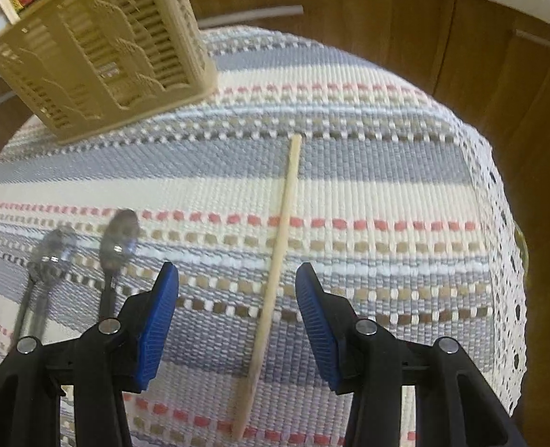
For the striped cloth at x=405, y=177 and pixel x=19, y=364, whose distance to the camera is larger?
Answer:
The striped cloth at x=405, y=177.
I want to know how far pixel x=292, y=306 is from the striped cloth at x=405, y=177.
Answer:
0.109 m.
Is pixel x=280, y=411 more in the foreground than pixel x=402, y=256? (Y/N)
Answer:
Y.
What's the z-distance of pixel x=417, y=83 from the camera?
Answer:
0.392 m.
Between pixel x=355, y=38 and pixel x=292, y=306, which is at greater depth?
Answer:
Pixel x=355, y=38.
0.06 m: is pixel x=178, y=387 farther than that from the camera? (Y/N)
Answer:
Y.
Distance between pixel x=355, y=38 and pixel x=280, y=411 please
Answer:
0.413 m.
